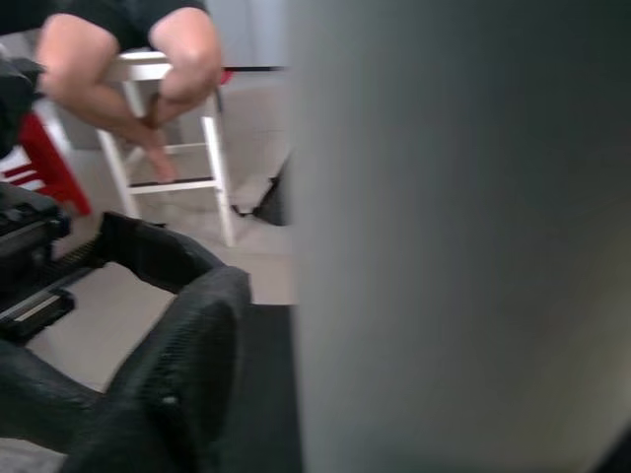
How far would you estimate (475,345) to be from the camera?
6.0 cm

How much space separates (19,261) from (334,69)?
161 mm

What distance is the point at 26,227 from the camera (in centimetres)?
15.4

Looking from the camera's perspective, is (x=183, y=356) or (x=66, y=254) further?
(x=66, y=254)

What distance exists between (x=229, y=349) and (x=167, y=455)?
2.1 centimetres

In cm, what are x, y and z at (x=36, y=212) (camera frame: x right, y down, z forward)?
(-11.0, -0.8, 15.8)

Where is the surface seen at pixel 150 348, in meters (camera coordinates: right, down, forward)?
(-0.027, 0.019, 0.066)

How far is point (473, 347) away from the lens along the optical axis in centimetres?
6.0

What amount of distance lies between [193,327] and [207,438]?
0.061ft

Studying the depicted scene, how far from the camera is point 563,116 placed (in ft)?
0.15

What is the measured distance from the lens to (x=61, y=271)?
16.5cm

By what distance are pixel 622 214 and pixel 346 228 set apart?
3.4 cm

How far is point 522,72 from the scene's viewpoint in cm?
4.3

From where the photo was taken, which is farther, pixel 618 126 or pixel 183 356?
pixel 183 356

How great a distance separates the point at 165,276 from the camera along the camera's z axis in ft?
0.55

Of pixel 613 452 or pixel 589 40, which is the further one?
pixel 613 452

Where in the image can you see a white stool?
(167, 70)

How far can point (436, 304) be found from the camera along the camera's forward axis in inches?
2.23
